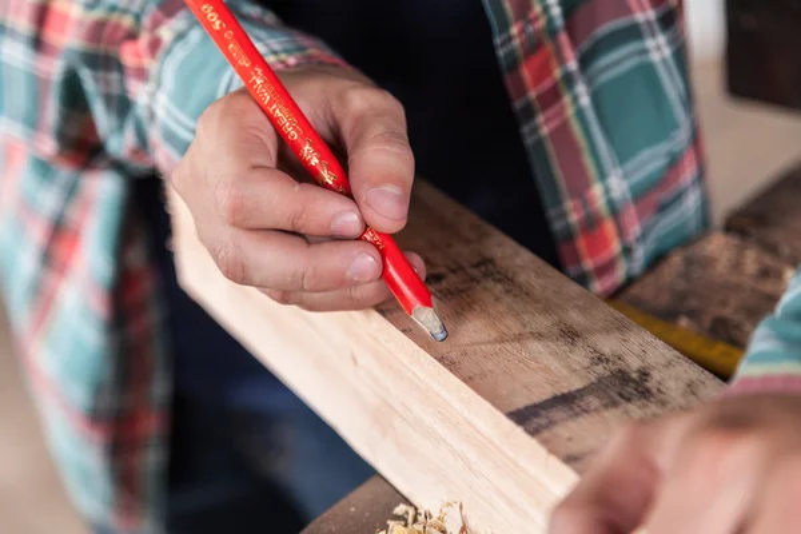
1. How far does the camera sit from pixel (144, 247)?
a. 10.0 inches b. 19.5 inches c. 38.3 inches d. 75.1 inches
c. 38.3 inches
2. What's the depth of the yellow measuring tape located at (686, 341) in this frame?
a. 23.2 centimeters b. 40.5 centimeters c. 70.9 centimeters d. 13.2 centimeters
c. 70.9 centimeters
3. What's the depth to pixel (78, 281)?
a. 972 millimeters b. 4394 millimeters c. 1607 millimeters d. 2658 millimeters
a. 972 millimeters
